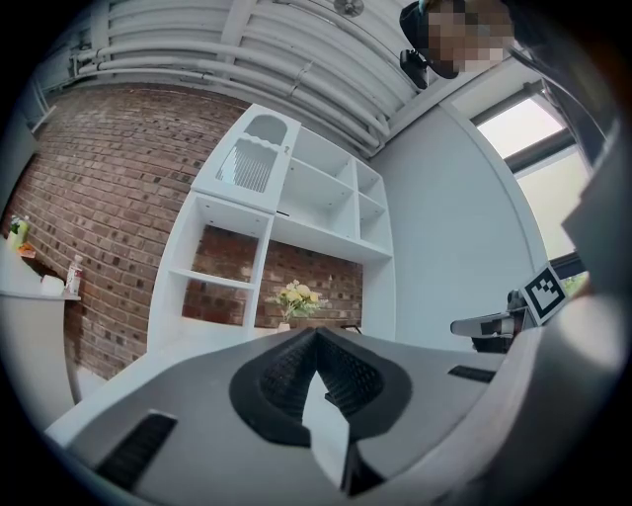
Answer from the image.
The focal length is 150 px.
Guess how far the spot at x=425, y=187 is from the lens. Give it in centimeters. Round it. 101
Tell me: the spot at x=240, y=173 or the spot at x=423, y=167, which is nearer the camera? spot at x=240, y=173
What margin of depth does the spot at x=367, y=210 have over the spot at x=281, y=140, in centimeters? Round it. 33
